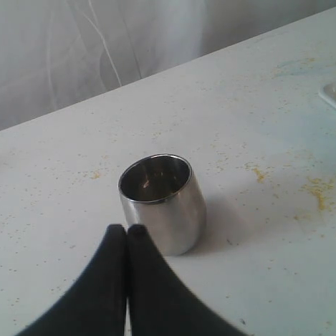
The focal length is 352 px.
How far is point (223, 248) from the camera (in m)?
0.32
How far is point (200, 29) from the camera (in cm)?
76.6
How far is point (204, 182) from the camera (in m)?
0.40
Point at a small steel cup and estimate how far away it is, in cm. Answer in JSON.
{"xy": [163, 203], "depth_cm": 28.7}
